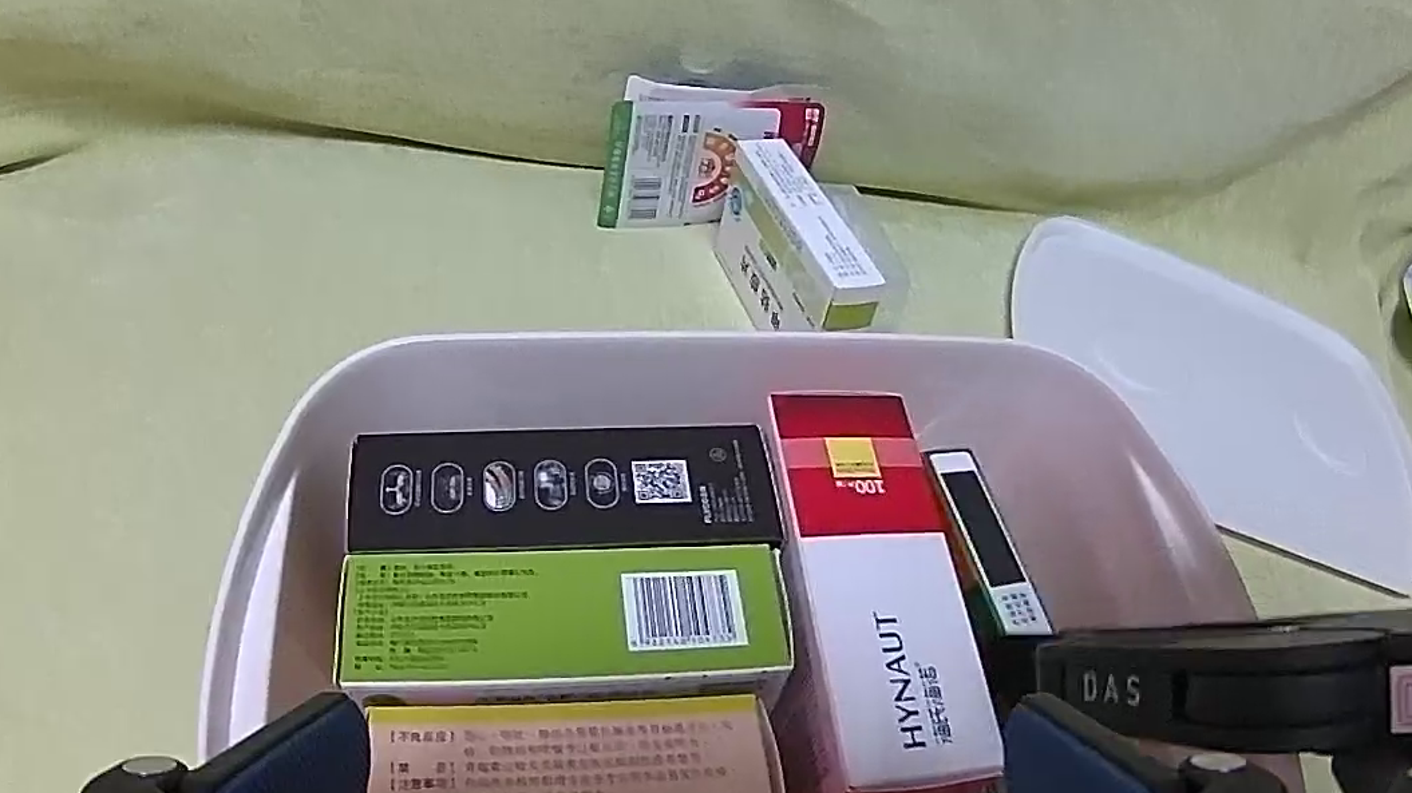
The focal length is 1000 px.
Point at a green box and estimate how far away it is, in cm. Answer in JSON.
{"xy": [589, 622], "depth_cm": 26.1}
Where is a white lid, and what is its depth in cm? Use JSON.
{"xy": [1273, 416], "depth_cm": 51.2}
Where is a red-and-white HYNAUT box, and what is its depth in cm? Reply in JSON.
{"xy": [886, 712], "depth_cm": 24.9}
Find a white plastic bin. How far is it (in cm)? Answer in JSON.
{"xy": [1108, 531], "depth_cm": 33.3}
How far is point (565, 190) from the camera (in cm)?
55.4
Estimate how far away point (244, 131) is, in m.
0.563
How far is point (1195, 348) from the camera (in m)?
0.539
